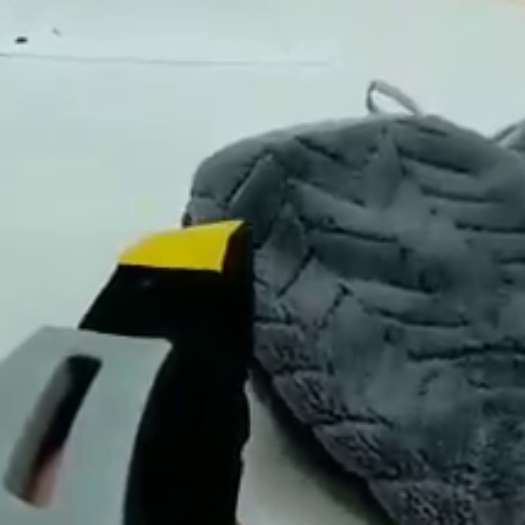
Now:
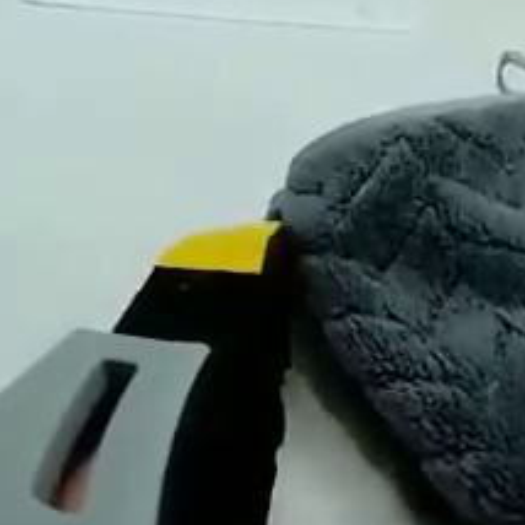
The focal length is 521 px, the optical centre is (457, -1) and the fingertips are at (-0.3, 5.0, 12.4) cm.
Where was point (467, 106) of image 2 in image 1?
[328, 127]
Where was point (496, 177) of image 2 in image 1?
[345, 181]
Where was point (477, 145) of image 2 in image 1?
[329, 157]
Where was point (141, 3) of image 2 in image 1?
[87, 51]
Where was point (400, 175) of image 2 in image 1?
[266, 180]
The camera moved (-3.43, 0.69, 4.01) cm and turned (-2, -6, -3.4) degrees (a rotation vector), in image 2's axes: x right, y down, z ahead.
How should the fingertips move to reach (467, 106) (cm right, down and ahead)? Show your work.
Same point in image 1: (328, 127)
Lens distortion: too large to triangulate
Depth by eye: about 14.6 cm
Right of the camera = (x - centre x) * depth / focal length = (467 - 457) * 14.6 / 521 = 0.3 cm
Down from the camera = (y - centre y) * depth / focal length = (106 - (-1)) * 14.6 / 521 = 3.0 cm
Offset = (right, down, depth) - fingertips = (0.3, 3.0, 14.6) - (-0.3, 5.0, 12.4) = (0.6, -2.0, 2.2) cm
Would the fingertips close on that exact spot? no
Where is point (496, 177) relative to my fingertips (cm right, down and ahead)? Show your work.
Same point in image 1: (345, 181)
Lens distortion: too large to triangulate
Depth by eye: about 13.1 cm
Right of the camera: about 1.0 cm
Down from the camera: about 4.7 cm
Offset = (right, down, depth) - fingertips = (1.0, 4.7, 13.1) - (-0.3, 5.0, 12.4) = (1.3, -0.3, 0.7) cm
Would the fingertips close on that exact spot? maybe
